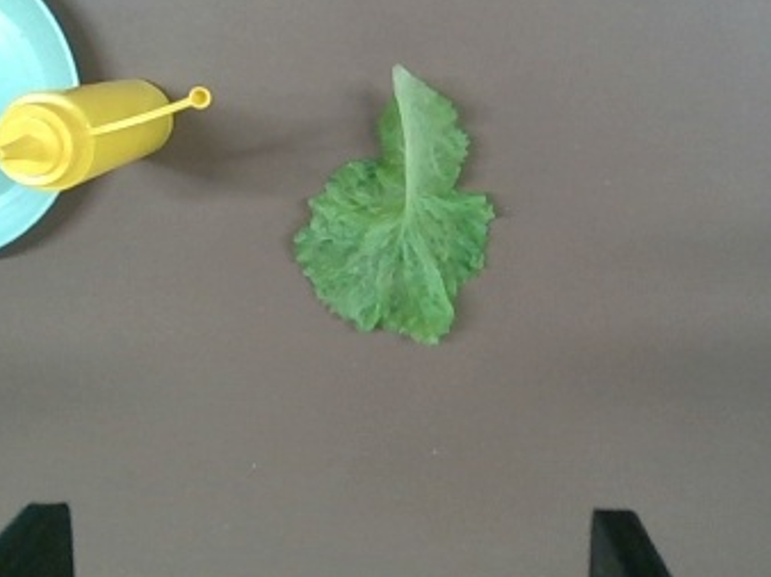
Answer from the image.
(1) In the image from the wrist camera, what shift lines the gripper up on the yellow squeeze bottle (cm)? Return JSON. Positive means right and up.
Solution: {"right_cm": -14.2, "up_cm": 6.4}
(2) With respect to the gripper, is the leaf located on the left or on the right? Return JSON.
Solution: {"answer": "right"}
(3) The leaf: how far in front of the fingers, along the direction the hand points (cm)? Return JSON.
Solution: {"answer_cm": 38.6}
